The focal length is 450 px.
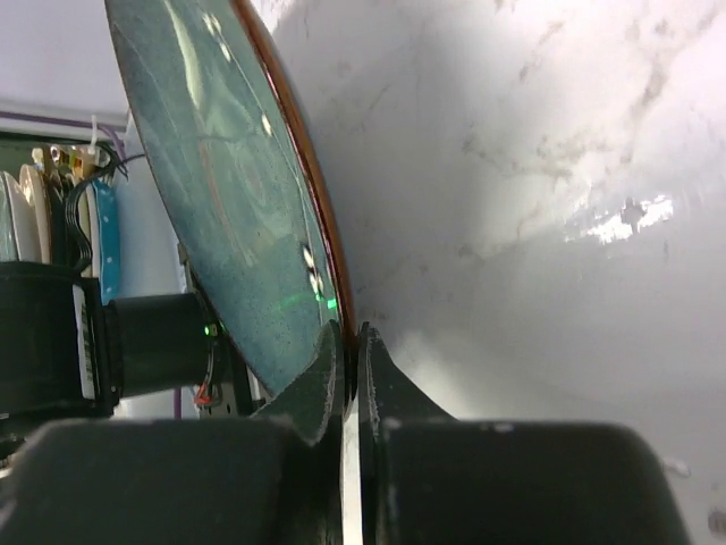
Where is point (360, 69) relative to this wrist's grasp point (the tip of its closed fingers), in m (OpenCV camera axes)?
(0.002, -0.098, 0.019)

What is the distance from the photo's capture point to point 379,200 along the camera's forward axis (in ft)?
0.54

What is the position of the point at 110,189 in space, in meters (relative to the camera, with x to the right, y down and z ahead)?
(-0.361, -0.121, 0.634)

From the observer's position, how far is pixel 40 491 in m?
0.03

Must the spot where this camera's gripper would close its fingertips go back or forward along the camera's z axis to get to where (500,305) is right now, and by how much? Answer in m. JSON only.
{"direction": "back", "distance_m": 0.025}

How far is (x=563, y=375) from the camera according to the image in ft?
0.36

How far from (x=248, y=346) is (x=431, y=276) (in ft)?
0.43

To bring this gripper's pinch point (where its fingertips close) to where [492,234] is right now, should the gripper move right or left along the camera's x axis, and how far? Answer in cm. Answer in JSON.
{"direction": "right", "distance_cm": 3.9}

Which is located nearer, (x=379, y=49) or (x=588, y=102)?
(x=588, y=102)

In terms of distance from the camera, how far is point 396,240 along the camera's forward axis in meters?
0.16

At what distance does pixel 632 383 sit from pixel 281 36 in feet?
0.69

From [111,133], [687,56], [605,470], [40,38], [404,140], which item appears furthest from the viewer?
[111,133]

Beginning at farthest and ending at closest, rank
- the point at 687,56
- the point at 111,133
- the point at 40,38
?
the point at 111,133
the point at 40,38
the point at 687,56

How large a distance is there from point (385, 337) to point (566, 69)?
103 mm

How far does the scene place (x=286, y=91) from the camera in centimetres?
10.6

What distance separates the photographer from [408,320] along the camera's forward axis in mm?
155

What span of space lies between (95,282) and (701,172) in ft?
0.95

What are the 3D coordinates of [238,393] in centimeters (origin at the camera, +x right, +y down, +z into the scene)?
(-7.5, 7.3, 27.1)

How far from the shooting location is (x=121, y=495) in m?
0.03

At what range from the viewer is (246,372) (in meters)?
0.27

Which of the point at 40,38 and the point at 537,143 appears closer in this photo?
the point at 537,143

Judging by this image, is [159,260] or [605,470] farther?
[159,260]

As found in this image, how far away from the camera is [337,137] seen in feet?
0.59

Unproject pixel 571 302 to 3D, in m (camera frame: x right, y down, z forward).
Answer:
(0.051, 0.007, 0.108)

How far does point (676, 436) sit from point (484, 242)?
63mm

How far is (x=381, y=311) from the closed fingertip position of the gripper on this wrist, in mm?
22

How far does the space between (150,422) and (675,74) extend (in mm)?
108
